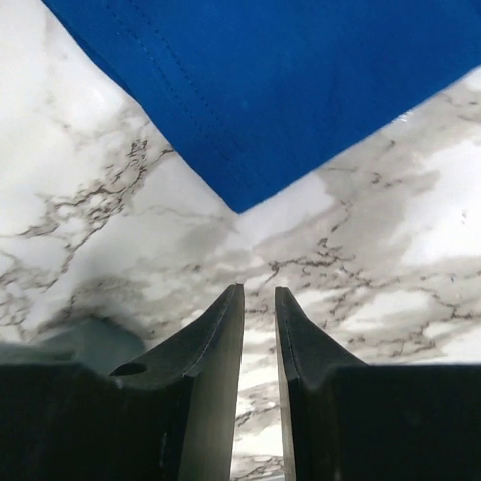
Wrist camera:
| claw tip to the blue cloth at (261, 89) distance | 7.3 cm. |
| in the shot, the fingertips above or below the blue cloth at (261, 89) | Below. |
